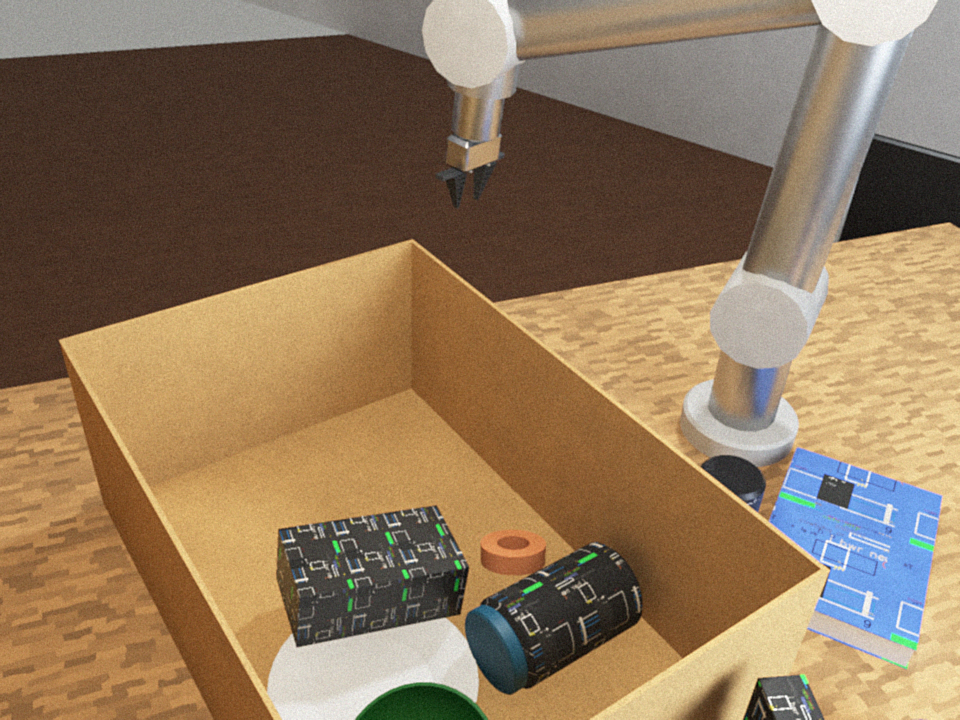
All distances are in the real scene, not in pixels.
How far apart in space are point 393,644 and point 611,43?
2.122ft

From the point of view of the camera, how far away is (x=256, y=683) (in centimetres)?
59.7

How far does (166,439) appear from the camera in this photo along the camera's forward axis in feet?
3.35

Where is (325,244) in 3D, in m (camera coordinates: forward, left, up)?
(3.146, 0.526, 0.393)

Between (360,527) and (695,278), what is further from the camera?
(695,278)

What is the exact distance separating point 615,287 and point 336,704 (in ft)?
2.70

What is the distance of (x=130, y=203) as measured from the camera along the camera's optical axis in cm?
332.6

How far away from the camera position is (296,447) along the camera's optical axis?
1.11 meters

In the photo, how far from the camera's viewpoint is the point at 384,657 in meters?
0.87

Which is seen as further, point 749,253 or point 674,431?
point 674,431

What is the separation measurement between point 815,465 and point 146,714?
0.76 meters

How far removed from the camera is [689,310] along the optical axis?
55.09 inches

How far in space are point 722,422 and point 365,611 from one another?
0.51 meters

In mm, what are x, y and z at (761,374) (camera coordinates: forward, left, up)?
(1067, -325, -17)

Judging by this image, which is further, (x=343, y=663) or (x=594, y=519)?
(x=594, y=519)

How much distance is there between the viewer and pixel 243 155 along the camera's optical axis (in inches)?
145.82

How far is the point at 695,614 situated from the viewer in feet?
2.78
